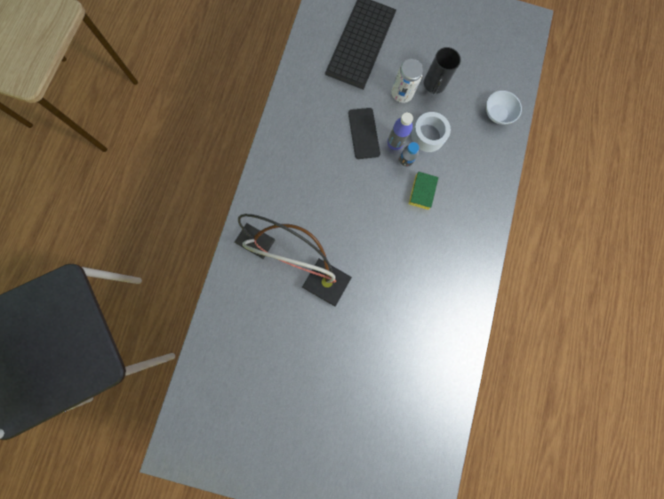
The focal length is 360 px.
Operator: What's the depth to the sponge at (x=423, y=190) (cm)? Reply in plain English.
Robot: The camera sees the sponge at (x=423, y=190) at a depth of 104.4 cm.
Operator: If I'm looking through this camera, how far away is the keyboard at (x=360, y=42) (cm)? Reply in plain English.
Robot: Looking through the camera, the keyboard at (x=360, y=42) is about 113.0 cm away.
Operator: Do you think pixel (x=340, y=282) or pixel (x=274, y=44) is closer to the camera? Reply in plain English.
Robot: Of pixel (x=340, y=282) and pixel (x=274, y=44), the one in front from the camera's view is pixel (x=340, y=282).
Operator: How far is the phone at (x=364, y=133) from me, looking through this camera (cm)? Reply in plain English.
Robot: From the look of it, the phone at (x=364, y=133) is 108.5 cm from the camera.
